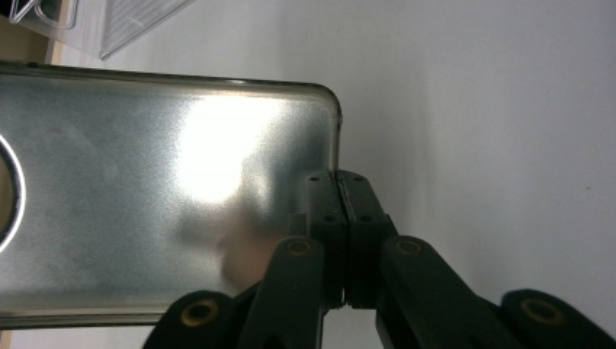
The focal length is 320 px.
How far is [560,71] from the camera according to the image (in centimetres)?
12.3

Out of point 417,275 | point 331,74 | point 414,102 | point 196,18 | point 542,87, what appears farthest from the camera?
point 196,18

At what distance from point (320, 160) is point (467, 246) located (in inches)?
2.90

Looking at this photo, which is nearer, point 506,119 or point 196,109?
point 196,109

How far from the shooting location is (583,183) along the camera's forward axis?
0.370ft

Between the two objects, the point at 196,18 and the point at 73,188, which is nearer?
the point at 73,188

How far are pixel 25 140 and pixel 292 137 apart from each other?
83 mm

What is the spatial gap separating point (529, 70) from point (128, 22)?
0.341 metres

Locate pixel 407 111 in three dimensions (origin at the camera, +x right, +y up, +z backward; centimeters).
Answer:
(4.8, 3.1, -15.2)

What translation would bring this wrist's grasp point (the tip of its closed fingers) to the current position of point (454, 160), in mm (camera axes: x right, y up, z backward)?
(54, 14, -24)

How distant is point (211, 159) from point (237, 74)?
14.1 cm

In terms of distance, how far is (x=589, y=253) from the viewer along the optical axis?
0.355ft

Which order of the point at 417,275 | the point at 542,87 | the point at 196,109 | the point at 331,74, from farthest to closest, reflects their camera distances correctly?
the point at 331,74 → the point at 542,87 → the point at 196,109 → the point at 417,275

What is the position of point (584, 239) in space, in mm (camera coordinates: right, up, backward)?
(97, -23, -110)

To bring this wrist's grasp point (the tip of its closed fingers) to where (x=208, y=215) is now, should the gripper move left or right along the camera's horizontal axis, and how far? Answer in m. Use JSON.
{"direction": "left", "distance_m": 0.042}

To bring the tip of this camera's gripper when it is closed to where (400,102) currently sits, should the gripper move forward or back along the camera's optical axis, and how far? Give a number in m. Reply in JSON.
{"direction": "forward", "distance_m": 0.042}

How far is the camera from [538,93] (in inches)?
4.93

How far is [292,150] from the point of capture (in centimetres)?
10.1

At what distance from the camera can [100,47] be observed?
0.331 metres

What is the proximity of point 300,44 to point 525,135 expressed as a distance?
0.440 feet

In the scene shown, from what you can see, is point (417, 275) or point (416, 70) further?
point (416, 70)

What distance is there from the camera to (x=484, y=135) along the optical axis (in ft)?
0.435

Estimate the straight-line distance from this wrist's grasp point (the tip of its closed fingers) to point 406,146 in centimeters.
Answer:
5.6

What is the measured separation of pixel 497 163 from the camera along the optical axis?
128 mm

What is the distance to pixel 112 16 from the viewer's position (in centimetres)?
32.0

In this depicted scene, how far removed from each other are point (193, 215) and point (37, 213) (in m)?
0.050

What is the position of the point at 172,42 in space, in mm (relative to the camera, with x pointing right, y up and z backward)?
(-120, 116, -276)
